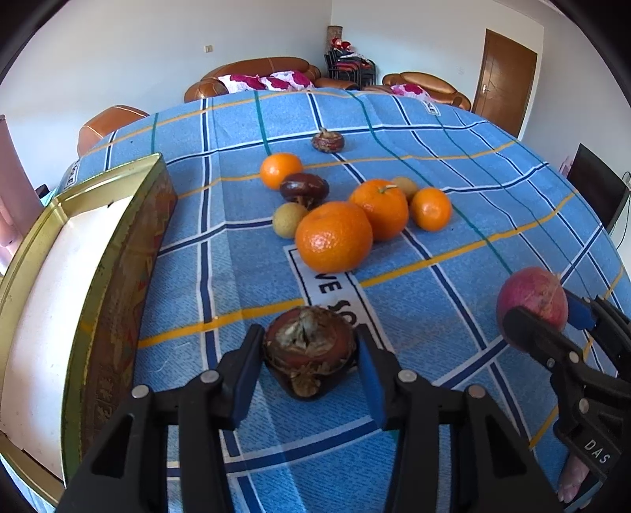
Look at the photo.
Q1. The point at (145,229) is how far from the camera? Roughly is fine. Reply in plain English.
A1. It's roughly 15 centimeters from the lens.

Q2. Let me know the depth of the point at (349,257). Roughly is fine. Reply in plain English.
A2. About 14 centimeters from the camera.

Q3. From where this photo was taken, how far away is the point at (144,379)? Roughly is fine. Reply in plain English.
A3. It's roughly 11 centimeters from the lens.

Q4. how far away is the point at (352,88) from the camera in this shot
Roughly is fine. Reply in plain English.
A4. 264 centimeters.

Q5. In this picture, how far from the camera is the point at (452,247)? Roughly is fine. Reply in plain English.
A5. Its depth is about 17 centimeters.

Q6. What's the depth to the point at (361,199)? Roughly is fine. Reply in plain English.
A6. 16 centimeters, roughly.

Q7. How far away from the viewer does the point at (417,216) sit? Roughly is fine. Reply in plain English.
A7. It's roughly 17 centimeters from the lens.

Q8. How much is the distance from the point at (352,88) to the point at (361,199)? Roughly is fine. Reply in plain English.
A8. Close to 357 centimeters.

